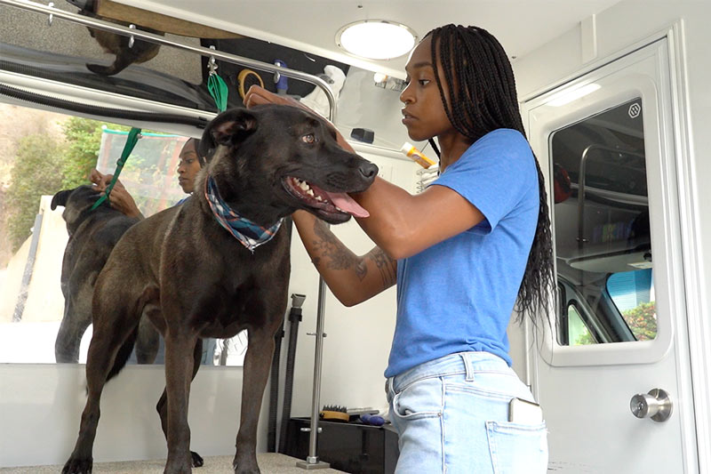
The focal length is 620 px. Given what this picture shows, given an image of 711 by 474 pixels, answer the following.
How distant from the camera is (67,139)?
2.48 m

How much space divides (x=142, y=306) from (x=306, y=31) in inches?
55.9

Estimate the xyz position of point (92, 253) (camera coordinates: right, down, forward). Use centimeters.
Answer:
(-102, 7, 242)

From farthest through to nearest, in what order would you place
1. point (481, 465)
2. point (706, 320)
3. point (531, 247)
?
point (706, 320), point (531, 247), point (481, 465)

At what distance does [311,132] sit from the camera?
51.4 inches

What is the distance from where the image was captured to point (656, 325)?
210 cm

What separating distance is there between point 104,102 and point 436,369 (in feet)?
7.06

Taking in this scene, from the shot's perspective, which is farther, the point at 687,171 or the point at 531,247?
the point at 687,171

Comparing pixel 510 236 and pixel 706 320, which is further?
pixel 706 320

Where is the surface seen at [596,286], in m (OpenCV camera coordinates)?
(0.93, 0.19, 2.40)

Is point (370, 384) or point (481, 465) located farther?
point (370, 384)

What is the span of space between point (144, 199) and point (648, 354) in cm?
198

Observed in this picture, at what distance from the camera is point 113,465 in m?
2.21

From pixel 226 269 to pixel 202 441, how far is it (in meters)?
1.27

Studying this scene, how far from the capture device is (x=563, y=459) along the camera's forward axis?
7.63 ft

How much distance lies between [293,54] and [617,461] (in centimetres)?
210

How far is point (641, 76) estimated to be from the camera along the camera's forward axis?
2.22 meters

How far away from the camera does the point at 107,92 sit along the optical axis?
2592 millimetres

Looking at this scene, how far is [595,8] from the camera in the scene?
2438mm

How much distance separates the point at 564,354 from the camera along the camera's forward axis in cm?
242

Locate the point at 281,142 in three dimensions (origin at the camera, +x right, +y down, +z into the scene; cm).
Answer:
(-16, -20, 133)

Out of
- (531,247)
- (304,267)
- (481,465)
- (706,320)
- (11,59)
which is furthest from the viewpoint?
(304,267)

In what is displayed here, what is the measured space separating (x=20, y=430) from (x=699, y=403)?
226 cm
